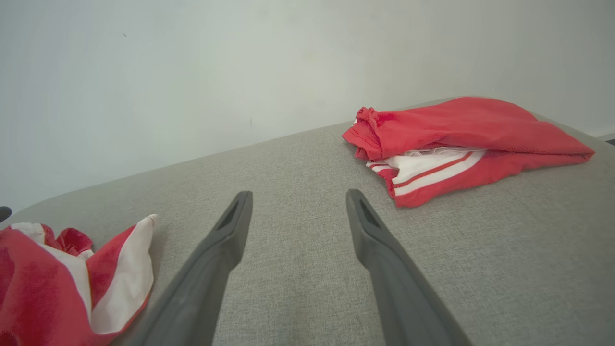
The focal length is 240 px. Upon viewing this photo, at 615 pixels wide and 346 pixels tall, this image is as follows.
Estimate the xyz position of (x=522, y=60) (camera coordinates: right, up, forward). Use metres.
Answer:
(0.499, 0.304, 0.523)

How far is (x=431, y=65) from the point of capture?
0.528m

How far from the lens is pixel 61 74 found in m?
0.503

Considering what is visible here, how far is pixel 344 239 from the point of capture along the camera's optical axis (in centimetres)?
20.2

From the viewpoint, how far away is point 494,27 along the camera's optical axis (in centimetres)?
48.6

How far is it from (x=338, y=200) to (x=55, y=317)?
24.2 centimetres

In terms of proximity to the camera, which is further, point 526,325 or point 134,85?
point 134,85

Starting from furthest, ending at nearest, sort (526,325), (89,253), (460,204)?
1. (89,253)
2. (460,204)
3. (526,325)

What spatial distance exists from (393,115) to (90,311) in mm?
363

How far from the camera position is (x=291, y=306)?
16.8 centimetres

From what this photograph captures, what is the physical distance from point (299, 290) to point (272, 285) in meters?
0.022

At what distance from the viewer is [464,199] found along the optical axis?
20.8cm

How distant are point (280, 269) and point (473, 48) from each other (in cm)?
63.2

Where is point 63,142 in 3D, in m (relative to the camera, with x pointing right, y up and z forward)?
(-0.637, 0.129, 0.586)

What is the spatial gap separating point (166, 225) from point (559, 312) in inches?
13.44

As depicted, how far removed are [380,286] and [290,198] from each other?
7.56 inches

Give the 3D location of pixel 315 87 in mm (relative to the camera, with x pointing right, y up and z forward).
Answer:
(18, 242, 545)

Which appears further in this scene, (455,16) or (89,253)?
(455,16)

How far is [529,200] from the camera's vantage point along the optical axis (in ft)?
0.636

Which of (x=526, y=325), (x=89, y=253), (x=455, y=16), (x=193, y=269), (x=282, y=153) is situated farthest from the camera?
(x=455, y=16)

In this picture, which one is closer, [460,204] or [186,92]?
[460,204]

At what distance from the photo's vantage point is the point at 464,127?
0.778 ft

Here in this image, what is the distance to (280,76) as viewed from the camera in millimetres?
530
